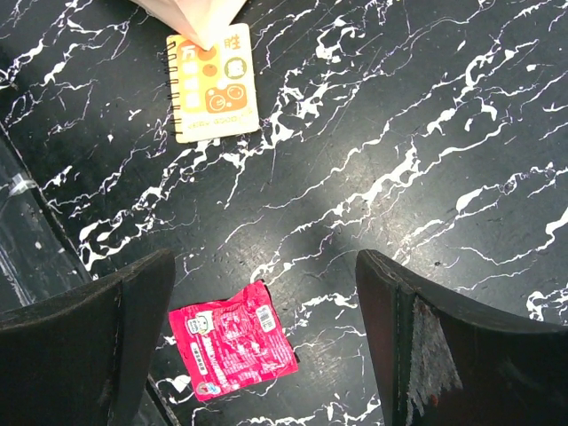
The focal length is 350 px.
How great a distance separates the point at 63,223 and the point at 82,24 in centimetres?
20.6

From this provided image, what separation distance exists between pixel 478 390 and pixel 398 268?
54 mm

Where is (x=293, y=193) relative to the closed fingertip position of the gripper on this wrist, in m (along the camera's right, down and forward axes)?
(0.016, -0.038, 0.172)

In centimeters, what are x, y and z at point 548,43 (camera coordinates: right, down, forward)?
(22.0, -14.4, 28.9)

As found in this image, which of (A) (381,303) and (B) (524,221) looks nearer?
(A) (381,303)

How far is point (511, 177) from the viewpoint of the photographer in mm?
292

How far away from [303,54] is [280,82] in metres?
0.033

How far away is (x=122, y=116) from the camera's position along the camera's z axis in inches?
13.72

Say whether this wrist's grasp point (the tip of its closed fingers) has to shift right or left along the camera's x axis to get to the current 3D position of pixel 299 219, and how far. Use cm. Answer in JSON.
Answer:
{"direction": "right", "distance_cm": 2.2}

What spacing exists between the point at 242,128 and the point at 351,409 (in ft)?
0.890

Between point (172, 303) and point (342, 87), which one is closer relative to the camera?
point (342, 87)

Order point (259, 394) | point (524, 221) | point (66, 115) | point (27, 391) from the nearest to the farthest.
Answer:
point (27, 391) → point (524, 221) → point (259, 394) → point (66, 115)

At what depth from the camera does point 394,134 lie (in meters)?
0.307

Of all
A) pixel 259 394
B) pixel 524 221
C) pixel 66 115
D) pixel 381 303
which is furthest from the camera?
pixel 66 115

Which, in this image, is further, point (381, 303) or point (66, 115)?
point (66, 115)

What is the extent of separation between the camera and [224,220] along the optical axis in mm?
331

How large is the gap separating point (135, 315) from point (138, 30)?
340mm

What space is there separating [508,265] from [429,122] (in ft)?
0.458

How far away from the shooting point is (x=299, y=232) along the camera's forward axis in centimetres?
32.0

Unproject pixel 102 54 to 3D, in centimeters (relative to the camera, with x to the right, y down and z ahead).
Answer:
(-18.6, -16.5, 35.3)

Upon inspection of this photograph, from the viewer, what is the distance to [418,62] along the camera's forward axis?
0.305 m

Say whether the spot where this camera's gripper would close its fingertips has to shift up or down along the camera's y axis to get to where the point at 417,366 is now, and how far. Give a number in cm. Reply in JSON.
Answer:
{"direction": "down", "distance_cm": 2.1}

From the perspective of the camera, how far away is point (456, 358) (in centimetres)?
6.9

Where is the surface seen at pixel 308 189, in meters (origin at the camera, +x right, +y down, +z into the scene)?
(0.022, -0.024, 0.319)

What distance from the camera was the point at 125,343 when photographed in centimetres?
9.9

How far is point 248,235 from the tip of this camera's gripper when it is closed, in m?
0.180

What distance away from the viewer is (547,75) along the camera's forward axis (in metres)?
0.288
